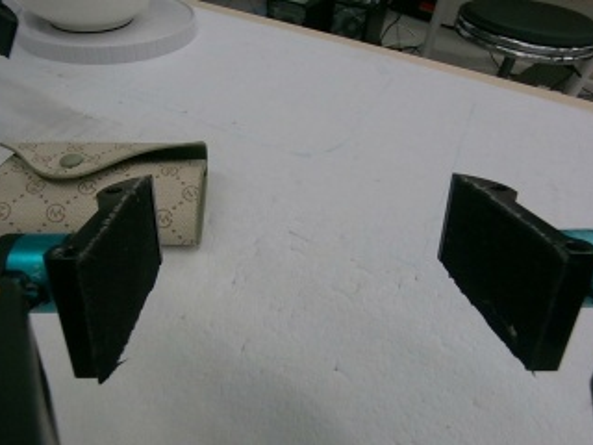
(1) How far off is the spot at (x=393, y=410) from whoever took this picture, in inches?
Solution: 6.0 inches
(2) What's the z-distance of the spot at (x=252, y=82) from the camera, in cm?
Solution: 32.8 centimeters
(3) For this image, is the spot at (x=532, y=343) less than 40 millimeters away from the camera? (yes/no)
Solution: no
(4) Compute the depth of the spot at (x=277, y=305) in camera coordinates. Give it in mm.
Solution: 178 millimeters
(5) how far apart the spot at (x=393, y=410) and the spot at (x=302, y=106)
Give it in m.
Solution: 0.224 meters
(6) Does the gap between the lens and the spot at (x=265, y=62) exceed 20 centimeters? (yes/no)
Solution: yes
